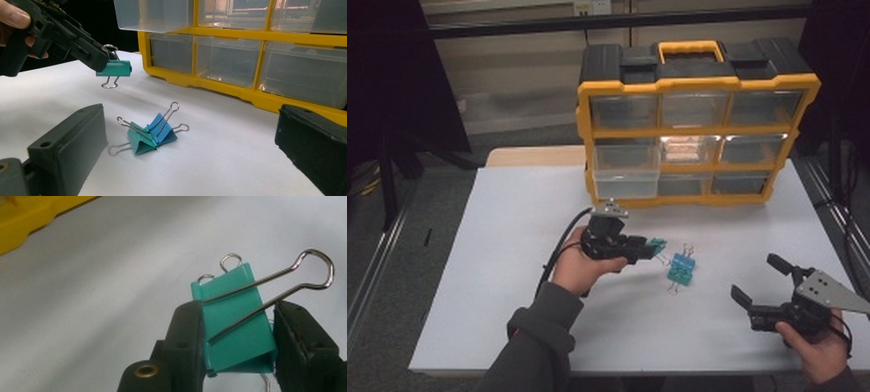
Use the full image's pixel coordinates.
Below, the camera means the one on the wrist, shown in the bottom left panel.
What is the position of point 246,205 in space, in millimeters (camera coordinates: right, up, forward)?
(81, 96, 310)

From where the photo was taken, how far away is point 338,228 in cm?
32.0

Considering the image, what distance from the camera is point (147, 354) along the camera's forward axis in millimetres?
189

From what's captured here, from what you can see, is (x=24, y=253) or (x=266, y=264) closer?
(x=24, y=253)

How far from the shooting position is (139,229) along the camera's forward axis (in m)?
0.257

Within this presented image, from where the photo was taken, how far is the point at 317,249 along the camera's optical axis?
28.8 cm

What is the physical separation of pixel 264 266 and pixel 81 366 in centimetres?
17.4

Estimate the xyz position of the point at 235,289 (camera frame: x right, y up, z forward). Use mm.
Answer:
(21, 2, 98)

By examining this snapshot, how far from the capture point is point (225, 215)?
0.962ft

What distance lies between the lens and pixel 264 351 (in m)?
0.086

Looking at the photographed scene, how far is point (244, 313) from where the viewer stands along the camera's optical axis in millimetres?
93

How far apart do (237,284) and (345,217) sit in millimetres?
317

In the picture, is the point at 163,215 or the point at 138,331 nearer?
the point at 138,331

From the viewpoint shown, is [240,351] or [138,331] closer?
[240,351]

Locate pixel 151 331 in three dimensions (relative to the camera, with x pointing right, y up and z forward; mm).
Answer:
(-14, -26, 199)

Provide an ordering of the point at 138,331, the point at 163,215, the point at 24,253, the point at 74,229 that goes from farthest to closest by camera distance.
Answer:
the point at 163,215 → the point at 74,229 → the point at 24,253 → the point at 138,331

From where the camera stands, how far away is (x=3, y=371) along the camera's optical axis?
16.9cm

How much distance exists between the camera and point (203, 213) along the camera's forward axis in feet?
0.942

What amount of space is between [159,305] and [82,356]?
0.063m

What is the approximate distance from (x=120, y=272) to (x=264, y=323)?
154mm

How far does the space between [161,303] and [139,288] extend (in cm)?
2.0

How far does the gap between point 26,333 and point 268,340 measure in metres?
0.153

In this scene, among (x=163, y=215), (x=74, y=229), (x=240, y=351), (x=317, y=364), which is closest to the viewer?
(x=317, y=364)
